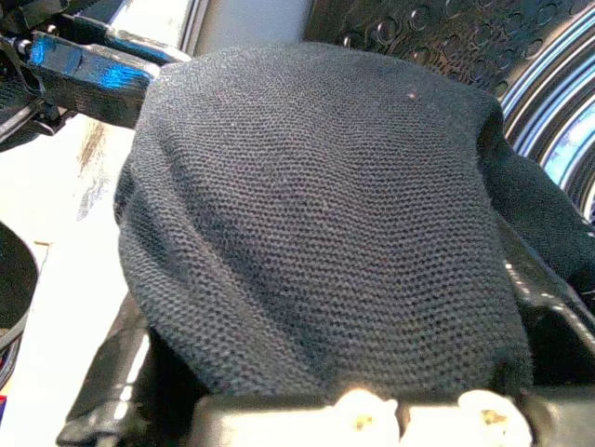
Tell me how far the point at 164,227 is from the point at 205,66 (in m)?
0.039

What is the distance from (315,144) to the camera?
2.42 inches

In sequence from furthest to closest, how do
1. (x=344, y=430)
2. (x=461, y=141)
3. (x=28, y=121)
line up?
(x=28, y=121) > (x=461, y=141) > (x=344, y=430)

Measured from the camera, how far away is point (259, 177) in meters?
0.058

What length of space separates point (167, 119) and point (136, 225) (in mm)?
20

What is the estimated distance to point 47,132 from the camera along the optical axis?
0.132 meters

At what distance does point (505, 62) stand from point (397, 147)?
50.2cm

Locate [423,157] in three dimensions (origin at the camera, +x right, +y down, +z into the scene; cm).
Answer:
(2.1, -1.0, 6.3)

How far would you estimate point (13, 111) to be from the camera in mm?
122

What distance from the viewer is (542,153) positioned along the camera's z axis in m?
0.509

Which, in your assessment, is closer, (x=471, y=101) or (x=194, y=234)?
(x=194, y=234)

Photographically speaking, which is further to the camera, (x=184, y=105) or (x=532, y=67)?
(x=532, y=67)

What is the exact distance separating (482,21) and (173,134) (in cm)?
46.6

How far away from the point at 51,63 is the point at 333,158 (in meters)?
0.104

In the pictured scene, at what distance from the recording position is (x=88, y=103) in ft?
0.397

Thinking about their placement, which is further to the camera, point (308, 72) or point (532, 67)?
point (532, 67)

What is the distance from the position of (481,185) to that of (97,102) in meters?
0.115

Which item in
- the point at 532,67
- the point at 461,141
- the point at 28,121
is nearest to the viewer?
the point at 461,141

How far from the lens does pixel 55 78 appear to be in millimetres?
116

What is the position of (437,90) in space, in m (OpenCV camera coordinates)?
(0.029, -0.027, 0.077)

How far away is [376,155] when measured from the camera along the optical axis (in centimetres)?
6.3

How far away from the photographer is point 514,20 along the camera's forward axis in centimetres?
42.8

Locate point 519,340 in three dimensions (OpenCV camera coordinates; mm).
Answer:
(32, 17, 54)
